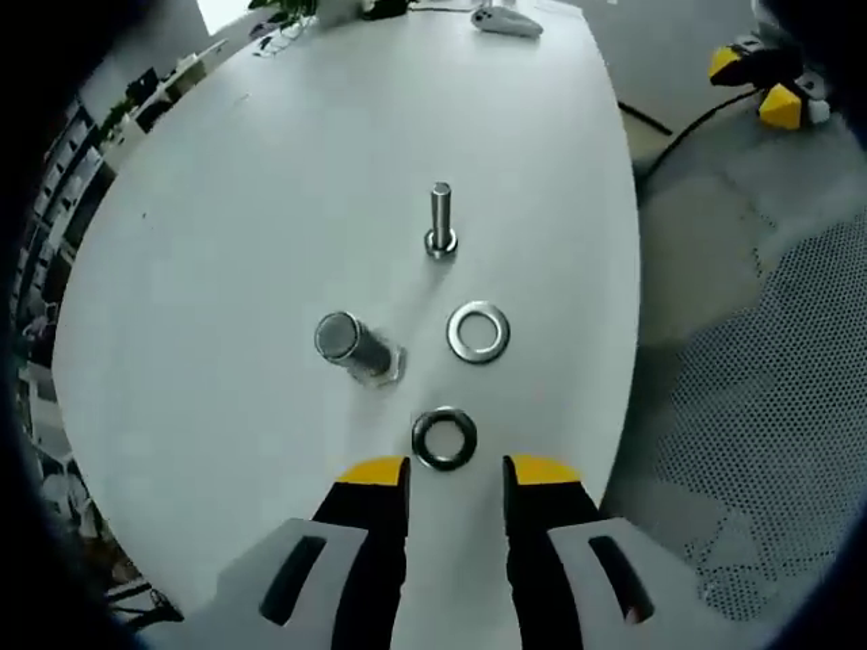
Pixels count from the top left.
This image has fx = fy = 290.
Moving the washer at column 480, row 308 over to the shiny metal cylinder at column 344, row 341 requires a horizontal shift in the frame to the left.
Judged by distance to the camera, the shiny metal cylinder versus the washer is closer.
